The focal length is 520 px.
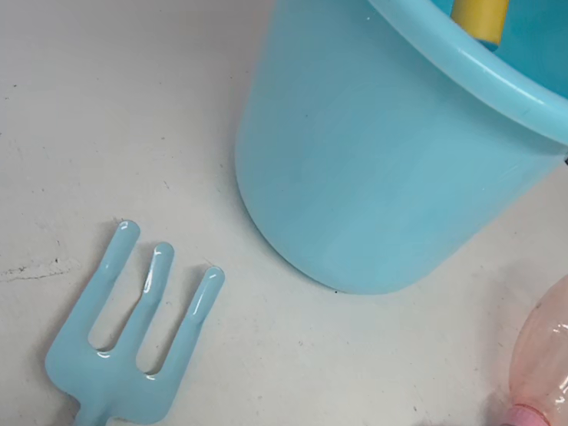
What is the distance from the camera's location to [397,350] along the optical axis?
355 mm

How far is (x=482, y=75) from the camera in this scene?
0.220m

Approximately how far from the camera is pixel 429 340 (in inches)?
14.79

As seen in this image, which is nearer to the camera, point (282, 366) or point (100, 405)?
point (100, 405)

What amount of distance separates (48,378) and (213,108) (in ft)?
0.787

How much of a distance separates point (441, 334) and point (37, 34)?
0.349m

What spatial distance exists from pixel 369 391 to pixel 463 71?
0.192 m

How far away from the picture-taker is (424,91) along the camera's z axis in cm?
23.7

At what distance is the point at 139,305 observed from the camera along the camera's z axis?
0.926 ft

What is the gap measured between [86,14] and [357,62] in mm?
258

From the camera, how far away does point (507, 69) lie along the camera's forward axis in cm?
22.4

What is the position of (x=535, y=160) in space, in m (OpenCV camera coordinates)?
(0.126, -0.022, 0.266)

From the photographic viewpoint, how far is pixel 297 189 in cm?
30.7

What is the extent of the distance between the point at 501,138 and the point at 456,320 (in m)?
0.191

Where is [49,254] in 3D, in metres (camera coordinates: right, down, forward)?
(-0.129, 0.024, 0.286)

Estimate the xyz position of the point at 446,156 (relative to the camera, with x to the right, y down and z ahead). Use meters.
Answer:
(0.080, -0.023, 0.262)

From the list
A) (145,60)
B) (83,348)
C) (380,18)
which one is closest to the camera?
(380,18)

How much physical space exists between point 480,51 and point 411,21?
30mm

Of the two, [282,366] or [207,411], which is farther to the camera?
[282,366]

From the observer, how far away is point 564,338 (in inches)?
14.35

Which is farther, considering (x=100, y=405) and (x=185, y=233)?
(x=185, y=233)

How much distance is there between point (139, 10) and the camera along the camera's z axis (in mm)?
452

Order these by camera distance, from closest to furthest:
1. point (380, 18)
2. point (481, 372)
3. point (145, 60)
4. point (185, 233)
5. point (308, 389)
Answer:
1. point (380, 18)
2. point (308, 389)
3. point (185, 233)
4. point (481, 372)
5. point (145, 60)
